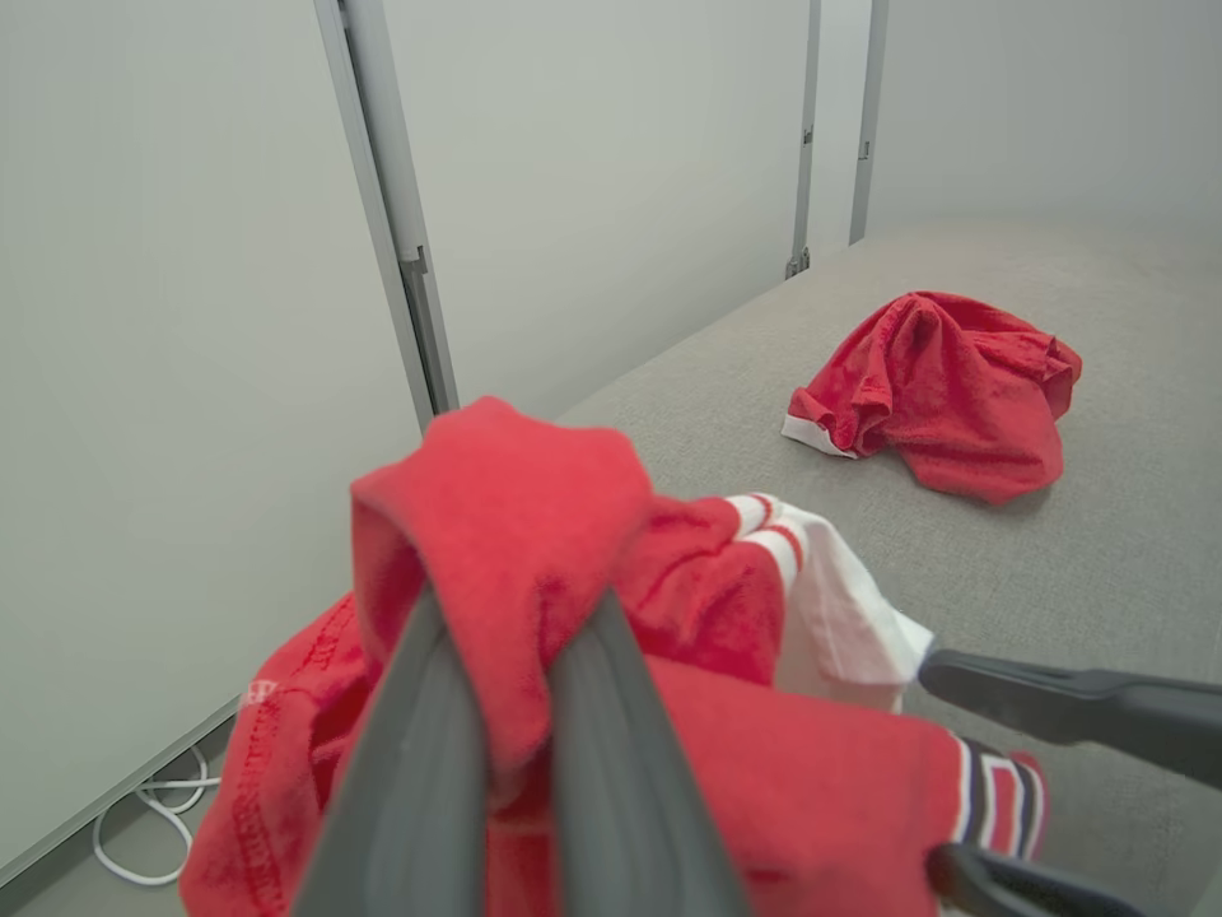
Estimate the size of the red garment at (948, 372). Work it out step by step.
Actual span ≈ 13.7 cm
Endpoints: (914, 472), (973, 300)
Span in pixels = sqrt((973 - 914)^2 + (472 - 300)^2) = 182 px
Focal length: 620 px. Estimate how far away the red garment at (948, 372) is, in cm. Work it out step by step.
Distance = focal length * actual span / span in pixels = 620 * 13.7 / 182 = 46.7 cm
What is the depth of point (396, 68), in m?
0.670
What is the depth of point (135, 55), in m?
0.506
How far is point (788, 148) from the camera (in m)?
1.337
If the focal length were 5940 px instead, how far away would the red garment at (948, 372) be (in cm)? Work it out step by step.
Distance = focal length * actual span / span in pixels = 5940 * 13.7 / 182 = 447.1 cm
